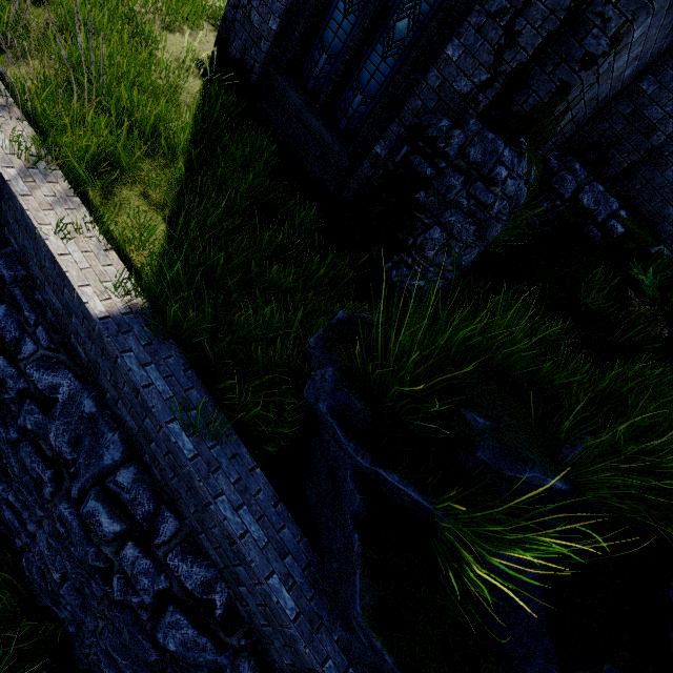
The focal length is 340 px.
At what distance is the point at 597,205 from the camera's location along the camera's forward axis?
20.1 ft

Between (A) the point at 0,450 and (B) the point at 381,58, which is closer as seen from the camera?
(A) the point at 0,450

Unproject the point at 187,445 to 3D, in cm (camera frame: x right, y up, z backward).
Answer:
(-127, -93, -288)

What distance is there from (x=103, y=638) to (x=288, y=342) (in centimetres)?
392

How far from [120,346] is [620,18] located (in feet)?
20.3

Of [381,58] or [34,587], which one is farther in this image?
[381,58]

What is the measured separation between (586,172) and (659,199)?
1.31 m

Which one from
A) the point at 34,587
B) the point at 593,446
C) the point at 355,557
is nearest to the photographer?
the point at 355,557

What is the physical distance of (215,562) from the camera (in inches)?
124

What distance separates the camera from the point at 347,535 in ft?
8.67

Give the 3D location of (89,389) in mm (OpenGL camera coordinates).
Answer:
(-2624, -565, -3580)

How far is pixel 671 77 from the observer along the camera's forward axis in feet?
17.6

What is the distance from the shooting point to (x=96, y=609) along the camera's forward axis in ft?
12.3

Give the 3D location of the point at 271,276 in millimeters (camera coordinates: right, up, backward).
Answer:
(-819, 766, -4262)

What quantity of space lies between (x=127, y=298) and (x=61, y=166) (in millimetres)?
1783

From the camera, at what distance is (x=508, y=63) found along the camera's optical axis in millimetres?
4172

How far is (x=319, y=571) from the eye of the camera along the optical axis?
9.62 ft

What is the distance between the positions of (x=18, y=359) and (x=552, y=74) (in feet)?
22.8

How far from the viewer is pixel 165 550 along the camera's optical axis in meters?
3.22

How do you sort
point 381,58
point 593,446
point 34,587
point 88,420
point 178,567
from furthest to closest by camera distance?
point 381,58, point 34,587, point 88,420, point 178,567, point 593,446

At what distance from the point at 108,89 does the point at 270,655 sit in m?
6.65

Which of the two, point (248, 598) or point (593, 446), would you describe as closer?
point (593, 446)

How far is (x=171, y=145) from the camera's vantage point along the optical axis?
190 inches
